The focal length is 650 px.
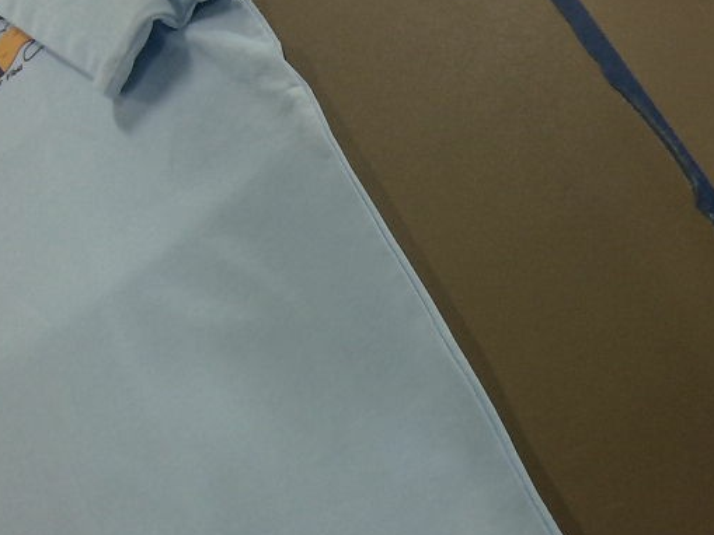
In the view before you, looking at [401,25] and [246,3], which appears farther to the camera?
[246,3]

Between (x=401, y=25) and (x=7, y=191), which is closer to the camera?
(x=401, y=25)

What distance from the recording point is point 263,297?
0.313m

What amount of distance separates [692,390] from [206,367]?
21.3 cm

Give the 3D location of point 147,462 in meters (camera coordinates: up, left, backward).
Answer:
(-0.094, 0.100, -0.316)

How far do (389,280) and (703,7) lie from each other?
0.581 feet

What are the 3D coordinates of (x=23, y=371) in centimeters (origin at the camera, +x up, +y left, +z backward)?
(-5.6, 17.8, -35.5)

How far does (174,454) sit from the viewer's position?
1.025 feet

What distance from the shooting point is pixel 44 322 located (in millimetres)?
356

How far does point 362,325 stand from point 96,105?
21.0cm

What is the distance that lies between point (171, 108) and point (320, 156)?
0.097m

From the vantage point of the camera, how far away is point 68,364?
1.132ft

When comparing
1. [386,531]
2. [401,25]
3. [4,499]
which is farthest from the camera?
[4,499]

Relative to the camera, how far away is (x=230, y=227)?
1.072 ft

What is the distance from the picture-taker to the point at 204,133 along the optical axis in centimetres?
34.6

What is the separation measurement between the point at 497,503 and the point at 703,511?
0.075m

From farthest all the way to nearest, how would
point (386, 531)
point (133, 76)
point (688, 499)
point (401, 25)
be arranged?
1. point (133, 76)
2. point (401, 25)
3. point (386, 531)
4. point (688, 499)

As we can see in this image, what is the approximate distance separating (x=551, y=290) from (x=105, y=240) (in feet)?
0.765

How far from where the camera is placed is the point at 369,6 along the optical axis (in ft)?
1.072

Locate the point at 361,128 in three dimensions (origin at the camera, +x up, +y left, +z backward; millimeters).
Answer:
(68, -2, -314)

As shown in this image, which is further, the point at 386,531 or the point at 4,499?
the point at 4,499

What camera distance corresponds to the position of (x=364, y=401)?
28.4 cm

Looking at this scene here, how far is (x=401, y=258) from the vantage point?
292 millimetres
